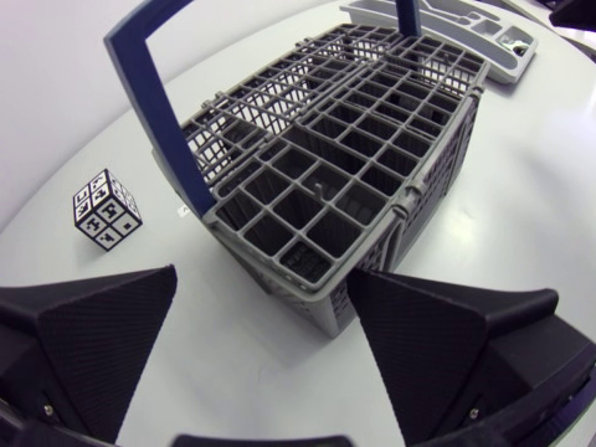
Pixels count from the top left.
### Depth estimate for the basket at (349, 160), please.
approximately 13.5cm

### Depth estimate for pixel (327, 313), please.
approximately 12.7cm

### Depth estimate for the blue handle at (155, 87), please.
approximately 8.1cm

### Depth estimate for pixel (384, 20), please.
approximately 38.0cm

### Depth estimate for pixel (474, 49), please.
approximately 34.6cm

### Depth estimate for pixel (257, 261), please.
approximately 11.1cm

